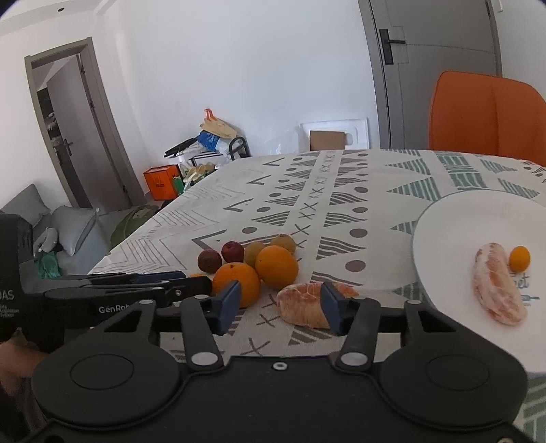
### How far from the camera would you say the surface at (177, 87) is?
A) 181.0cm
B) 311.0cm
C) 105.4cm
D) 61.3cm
A)

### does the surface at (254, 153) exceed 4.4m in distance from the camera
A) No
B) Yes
A)

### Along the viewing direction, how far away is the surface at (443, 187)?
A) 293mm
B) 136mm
A)

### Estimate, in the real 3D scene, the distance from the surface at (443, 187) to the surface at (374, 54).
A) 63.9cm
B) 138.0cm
B)

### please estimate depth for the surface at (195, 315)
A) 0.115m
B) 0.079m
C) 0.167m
B)

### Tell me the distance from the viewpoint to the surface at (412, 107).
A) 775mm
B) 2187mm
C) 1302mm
C)

